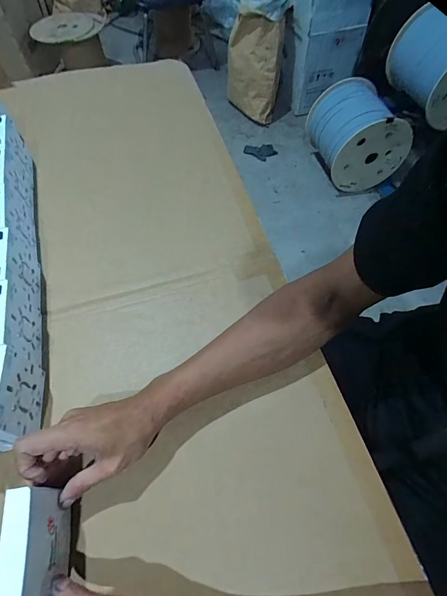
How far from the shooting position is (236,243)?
531 millimetres

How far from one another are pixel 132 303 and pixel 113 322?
37 mm

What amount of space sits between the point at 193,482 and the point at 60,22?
2.25 m

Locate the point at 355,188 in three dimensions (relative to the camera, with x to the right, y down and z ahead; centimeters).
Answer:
(60.9, -50.5, 160.4)

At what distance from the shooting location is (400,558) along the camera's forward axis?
33.1 centimetres

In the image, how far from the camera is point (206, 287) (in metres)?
0.50

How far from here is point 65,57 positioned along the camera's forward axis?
1.93 meters

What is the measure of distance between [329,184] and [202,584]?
1.61 meters

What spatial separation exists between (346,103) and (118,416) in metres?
1.56

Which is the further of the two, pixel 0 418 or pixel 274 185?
pixel 274 185

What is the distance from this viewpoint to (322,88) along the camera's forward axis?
6.055 feet

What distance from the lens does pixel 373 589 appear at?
1.048 feet

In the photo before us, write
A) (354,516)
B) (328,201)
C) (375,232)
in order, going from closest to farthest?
(354,516)
(375,232)
(328,201)

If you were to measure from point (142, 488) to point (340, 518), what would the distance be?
207mm

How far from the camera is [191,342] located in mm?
468

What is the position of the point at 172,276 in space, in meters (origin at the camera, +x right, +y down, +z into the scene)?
(-0.076, -0.033, 0.518)

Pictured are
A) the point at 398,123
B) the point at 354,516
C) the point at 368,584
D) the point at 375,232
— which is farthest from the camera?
the point at 398,123

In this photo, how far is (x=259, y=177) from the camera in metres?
1.68

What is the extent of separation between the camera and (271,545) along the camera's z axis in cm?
34.8

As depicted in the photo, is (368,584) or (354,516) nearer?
(368,584)

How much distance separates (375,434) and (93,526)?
0.35 metres

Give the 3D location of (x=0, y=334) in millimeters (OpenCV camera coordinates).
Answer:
(-239, 40, 374)

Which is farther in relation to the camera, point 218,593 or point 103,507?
point 103,507
